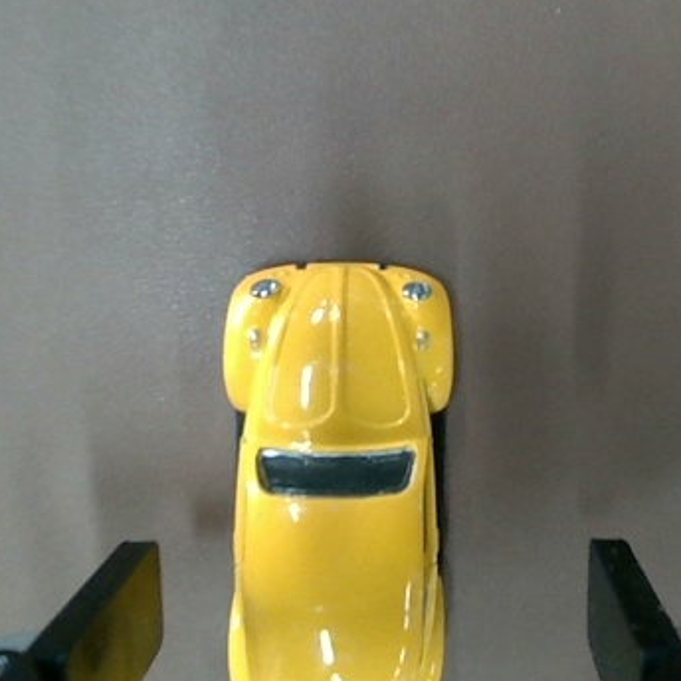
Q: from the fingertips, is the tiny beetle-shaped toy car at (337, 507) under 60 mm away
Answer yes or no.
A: Yes.
